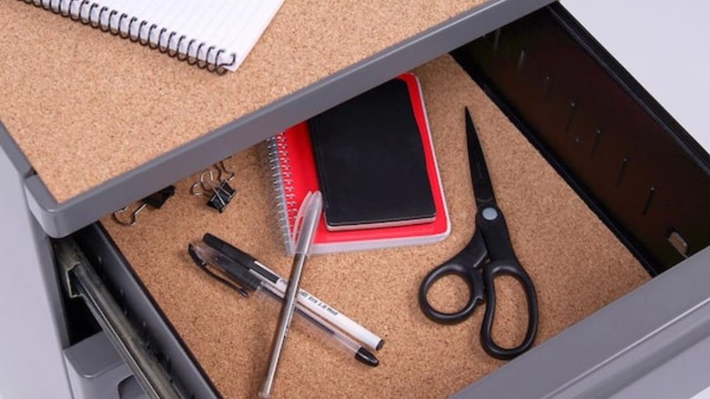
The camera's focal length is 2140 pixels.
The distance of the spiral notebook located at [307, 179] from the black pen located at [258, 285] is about 0.1 m.
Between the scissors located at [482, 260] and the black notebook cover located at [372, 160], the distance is 0.1 m.
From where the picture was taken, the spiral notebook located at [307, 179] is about 1.5 m away.
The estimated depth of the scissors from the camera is 1.5 m.
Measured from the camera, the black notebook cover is 1.5 m away.
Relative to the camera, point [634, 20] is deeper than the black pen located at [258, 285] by 0.3 m.
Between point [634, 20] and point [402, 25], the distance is 0.4 m.
